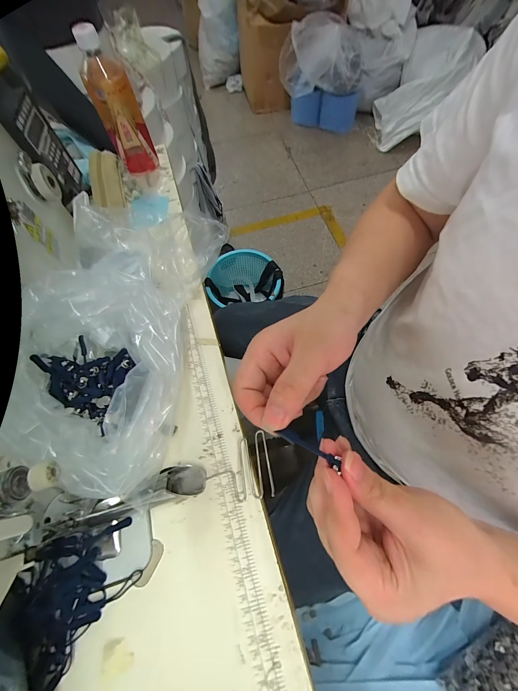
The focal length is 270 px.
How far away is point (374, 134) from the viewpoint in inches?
60.69

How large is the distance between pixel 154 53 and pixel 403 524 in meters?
1.035

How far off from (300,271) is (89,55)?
96.7 cm

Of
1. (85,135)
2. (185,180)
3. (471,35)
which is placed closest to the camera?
(85,135)

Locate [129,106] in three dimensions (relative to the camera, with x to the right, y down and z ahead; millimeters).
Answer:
(-204, -376, 424)

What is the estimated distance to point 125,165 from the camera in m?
0.495

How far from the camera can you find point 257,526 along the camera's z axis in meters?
0.289

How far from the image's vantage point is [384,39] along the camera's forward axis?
1.362 m

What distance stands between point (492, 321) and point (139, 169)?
59.1 cm

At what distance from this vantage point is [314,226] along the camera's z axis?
1.338 meters

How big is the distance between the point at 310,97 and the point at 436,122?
158.1cm

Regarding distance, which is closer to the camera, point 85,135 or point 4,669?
point 4,669

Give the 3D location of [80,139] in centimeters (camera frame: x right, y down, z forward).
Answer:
(-35.3, -40.5, 52.8)

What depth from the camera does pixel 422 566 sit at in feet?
0.531

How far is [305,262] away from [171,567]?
1205 mm

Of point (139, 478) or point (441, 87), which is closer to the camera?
point (139, 478)

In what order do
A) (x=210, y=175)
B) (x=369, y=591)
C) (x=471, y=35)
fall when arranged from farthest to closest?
1. (x=471, y=35)
2. (x=210, y=175)
3. (x=369, y=591)

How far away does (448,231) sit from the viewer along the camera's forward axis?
0.771 ft

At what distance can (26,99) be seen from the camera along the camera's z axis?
32.4cm

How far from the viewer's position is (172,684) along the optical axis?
0.800 feet

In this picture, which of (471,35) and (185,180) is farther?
(471,35)

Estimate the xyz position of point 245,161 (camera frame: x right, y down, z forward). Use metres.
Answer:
(-0.074, -0.975, 1.438)

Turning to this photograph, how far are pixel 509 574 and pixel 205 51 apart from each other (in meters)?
2.281
